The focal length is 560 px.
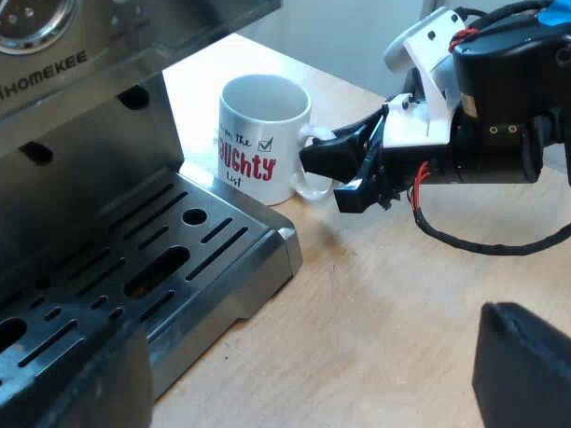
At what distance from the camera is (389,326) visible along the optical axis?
44.1 centimetres

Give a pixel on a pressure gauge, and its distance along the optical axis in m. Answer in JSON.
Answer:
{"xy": [27, 12], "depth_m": 0.202}

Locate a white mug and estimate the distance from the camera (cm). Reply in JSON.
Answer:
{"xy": [262, 138], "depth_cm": 46.1}

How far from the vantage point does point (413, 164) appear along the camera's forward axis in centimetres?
40.8

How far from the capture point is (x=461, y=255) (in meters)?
0.50

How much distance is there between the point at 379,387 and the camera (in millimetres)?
402

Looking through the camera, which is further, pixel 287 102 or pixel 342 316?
pixel 287 102

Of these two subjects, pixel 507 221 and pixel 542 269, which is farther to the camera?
pixel 507 221

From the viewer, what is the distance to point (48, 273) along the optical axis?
0.39 meters

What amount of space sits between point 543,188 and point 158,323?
414mm

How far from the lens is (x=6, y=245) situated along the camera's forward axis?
370mm

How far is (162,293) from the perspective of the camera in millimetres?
382

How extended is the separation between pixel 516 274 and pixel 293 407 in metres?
0.23

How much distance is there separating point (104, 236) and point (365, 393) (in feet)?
0.72

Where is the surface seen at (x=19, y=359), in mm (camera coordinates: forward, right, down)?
(343, -159, 87)

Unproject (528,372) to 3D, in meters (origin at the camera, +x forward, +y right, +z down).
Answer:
(0.096, 0.041, 0.027)

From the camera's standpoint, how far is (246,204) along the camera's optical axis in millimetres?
453

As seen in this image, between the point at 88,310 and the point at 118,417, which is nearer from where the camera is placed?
the point at 118,417

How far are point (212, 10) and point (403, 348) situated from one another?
0.916 ft

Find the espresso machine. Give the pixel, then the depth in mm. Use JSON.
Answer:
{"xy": [55, 73], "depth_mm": 221}
